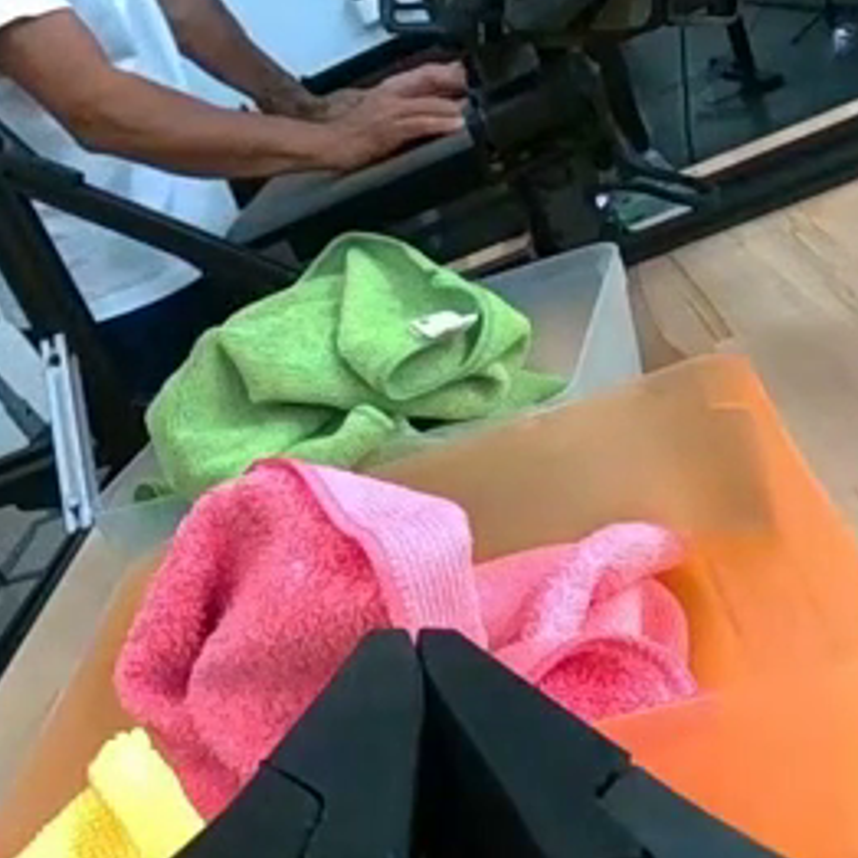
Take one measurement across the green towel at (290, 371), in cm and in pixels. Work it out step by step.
True size ≈ 17.3 cm
Edges: (148, 421), (498, 300)
Size in pixels = √((498 - 148)² + (421 - 300)²) = 370 px
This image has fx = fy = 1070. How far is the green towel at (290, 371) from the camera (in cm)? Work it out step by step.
Distance from the camera = focal length × true size / size in pixels = 1070 × 17.3 / 370 = 50.0 cm
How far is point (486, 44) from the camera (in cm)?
61.6
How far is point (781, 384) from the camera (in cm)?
49.4
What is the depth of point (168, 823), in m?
0.20
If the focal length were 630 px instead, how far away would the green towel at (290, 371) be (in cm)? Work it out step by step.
Distance from the camera = focal length × true size / size in pixels = 630 × 17.3 / 370 = 29.5 cm
